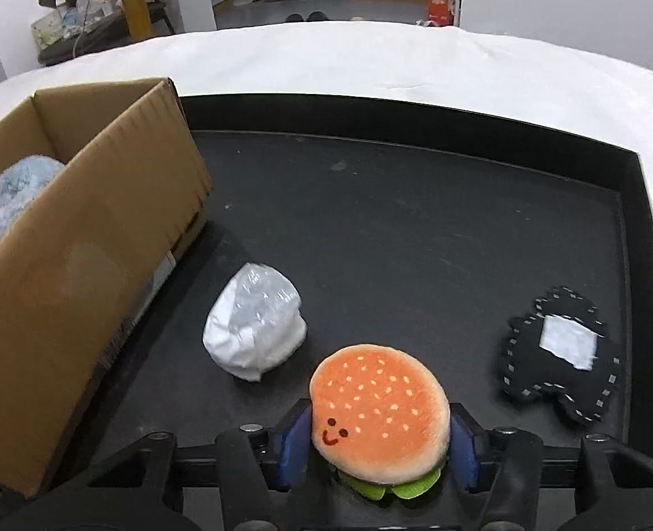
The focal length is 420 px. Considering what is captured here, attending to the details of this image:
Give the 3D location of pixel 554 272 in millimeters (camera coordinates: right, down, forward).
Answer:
(119, 1, 198)

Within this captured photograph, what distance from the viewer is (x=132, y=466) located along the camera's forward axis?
3.09 inches

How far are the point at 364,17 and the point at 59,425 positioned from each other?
225.9 centimetres

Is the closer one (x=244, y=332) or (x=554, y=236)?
(x=244, y=332)

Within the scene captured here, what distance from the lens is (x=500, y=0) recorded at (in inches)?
43.43

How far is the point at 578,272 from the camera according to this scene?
0.20 m

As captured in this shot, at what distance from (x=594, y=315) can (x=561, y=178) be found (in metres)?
0.12

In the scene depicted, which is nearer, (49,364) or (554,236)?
(49,364)

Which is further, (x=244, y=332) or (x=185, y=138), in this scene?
(x=185, y=138)

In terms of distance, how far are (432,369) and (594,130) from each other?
0.28m

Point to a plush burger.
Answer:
[381, 414]

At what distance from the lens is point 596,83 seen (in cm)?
37.2

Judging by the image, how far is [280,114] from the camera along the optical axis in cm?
31.1

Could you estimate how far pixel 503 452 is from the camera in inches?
3.08

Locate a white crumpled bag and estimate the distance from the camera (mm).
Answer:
(255, 328), 163 mm

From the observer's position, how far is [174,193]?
0.703ft

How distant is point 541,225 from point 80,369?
25.6 centimetres

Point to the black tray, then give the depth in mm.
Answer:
(425,230), 229 mm

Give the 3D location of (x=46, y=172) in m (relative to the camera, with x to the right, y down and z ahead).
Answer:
(-0.169, -0.059, 0.208)

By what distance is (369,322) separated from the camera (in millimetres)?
194
